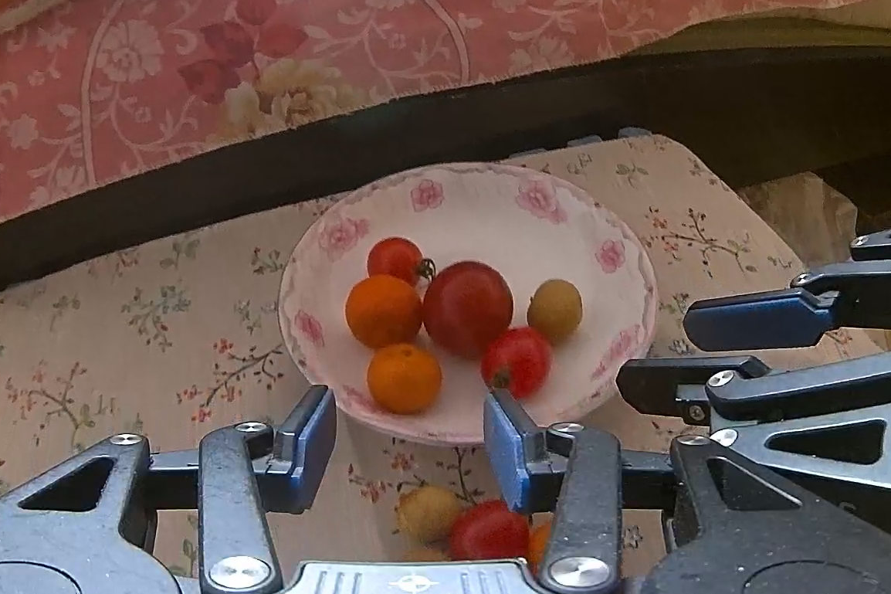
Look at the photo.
Prompt: For reaching the plate at (515, 218), does the orange tomato at (404, 375) go up or down in the picture?
Response: Up

Prompt: Is the red tomato at (468, 302) too wide for a 8.3cm grip? Answer yes or no.
Response: No

Prompt: The location of the orange tomato at (404, 375): how do I move the red tomato at (468, 302) there, using the camera's left/right, up/down and forward/back?
Response: 2.8cm left, 2.9cm down and 1.7cm back

